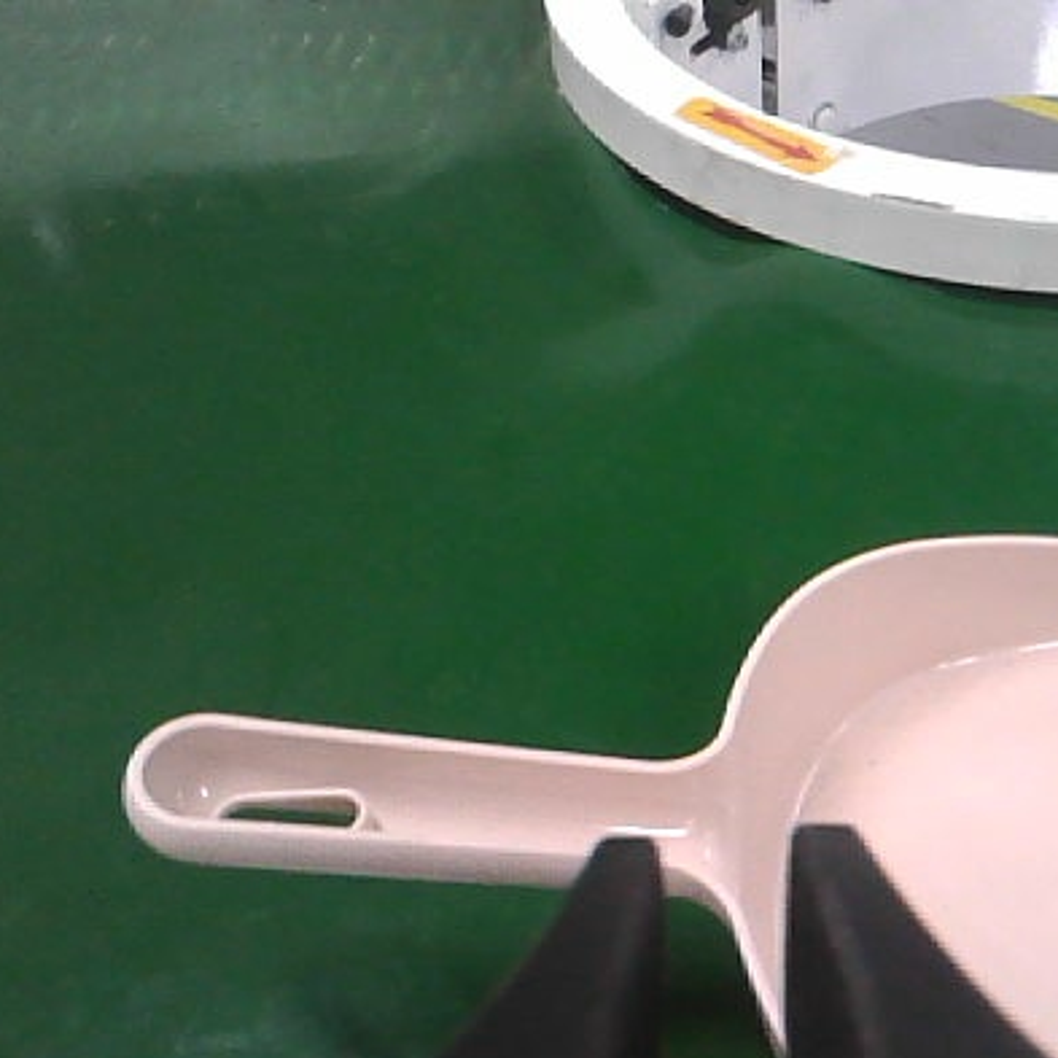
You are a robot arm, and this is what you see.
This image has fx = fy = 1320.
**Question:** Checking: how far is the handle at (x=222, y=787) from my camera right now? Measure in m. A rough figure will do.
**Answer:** 0.28 metres

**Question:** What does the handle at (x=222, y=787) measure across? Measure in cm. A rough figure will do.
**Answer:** 3 centimetres

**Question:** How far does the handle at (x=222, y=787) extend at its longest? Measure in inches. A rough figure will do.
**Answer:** 5 inches

